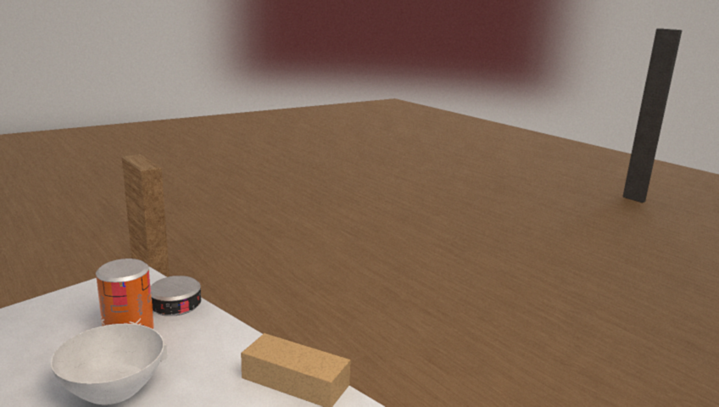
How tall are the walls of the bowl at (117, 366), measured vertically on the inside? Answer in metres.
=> around 0.049 meters
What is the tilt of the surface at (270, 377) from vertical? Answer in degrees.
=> around 0 deg
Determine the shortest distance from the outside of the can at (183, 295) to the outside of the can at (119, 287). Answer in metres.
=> around 0.021 meters
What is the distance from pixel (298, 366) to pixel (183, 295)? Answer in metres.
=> around 0.284 meters
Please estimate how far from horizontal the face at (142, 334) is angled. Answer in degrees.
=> around 72 deg
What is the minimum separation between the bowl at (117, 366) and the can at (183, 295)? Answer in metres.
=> around 0.120 meters
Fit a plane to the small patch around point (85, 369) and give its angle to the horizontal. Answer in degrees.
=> around 51 deg
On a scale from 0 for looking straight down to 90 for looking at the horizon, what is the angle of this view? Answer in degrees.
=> around 71 deg
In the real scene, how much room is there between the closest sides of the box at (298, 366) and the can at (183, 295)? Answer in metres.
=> around 0.184 meters
